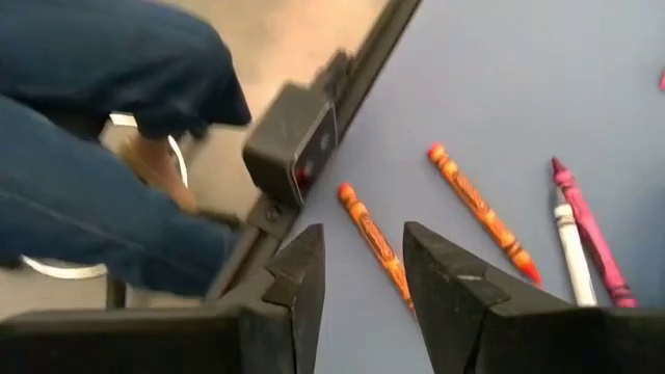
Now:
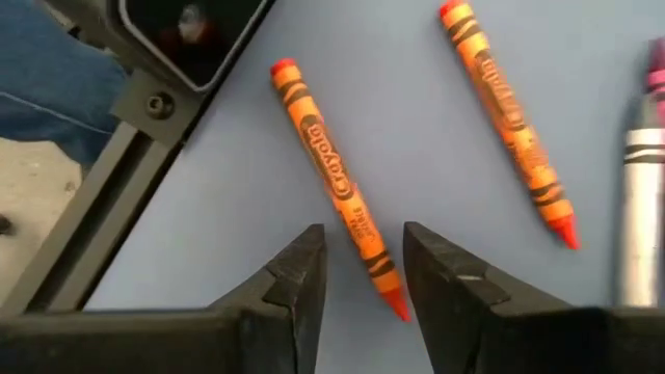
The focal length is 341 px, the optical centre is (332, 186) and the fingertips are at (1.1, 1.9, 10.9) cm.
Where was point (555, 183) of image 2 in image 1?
[516, 240]
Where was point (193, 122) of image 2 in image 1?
[291, 223]
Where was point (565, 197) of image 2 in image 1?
[524, 249]
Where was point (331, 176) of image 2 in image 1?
[380, 246]
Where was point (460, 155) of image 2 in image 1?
[456, 231]
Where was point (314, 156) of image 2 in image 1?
[368, 237]
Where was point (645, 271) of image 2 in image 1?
[588, 292]
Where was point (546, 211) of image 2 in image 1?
[516, 260]
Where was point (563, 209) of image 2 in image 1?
[525, 256]
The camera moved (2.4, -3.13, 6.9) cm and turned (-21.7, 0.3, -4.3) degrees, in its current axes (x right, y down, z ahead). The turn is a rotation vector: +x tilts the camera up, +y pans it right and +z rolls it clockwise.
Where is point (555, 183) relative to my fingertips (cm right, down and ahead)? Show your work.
In image 1: (516, 240)
Lens distortion: small
With the camera's turn undone = (516, 240) rotated by (21.7, -0.3, 4.3) degrees = (515, 123)
Parallax in y = 123 - 183 = -60 px
Pixels from centre = 123 - 186 = -63 px
Depth = (focal length * move down - pixels from centre * move ahead) / parallax = (341 * (-3.13) - (-63) * 6.9) / (-60) = (-1067.33 - (-434.7)) / (-60) = -632.63 / (-60) = 10.5 cm
Right of the camera = (x - centre x) * depth / focal length = (555 - 332) * 10.5 / 341 = 6.9 cm
Down from the camera = (y - centre y) * depth / focal length = (183 - 186) * 10.5 / 341 = -0.1 cm
Offset = (right, down, depth) - fingertips = (6.9, -0.1, 10.5) - (1.1, 1.9, 10.9) = (5.8, -2.0, -0.4) cm
Between the fingers? no
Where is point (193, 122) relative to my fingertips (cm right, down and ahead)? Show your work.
In image 1: (291, 223)
Lens distortion: small
With the camera's turn undone = (291, 223) rotated by (21.7, -0.3, 4.3) degrees = (290, 88)
Parallax in x = 290 - 193 = 97 px
Pixels from centre = 290 - 332 = -42 px
Depth = (focal length * move right - pixels from centre * move ahead) / parallax = (341 * 2.4 - (-42) * 6.9) / 97 = (818.4 - (-289.8)) / 97 = 1108.2 / 97 = 11.4 cm
Right of the camera = (x - centre x) * depth / focal length = (193 - 332) * 11.4 / 341 = -4.6 cm
Down from the camera = (y - centre y) * depth / focal length = (122 - 186) * 11.4 / 341 = -2.1 cm
Offset = (right, down, depth) - fingertips = (-4.6, -2.1, 11.4) - (1.1, 1.9, 10.9) = (-5.7, -4.0, 0.5) cm
Between the fingers? no
